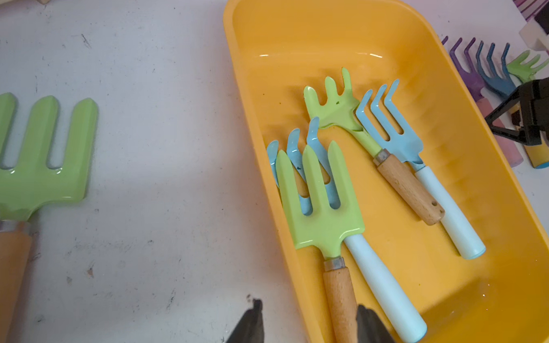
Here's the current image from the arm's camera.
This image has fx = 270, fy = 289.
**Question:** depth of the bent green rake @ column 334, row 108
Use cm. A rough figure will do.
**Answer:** 30 cm

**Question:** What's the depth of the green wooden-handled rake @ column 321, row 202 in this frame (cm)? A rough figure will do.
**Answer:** 25 cm

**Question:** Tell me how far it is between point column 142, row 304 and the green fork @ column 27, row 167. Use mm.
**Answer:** 126 mm

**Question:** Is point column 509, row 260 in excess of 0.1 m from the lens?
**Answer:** yes

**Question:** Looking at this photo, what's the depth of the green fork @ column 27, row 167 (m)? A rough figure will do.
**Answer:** 0.22 m

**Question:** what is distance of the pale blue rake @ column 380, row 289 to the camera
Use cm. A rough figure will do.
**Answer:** 23 cm

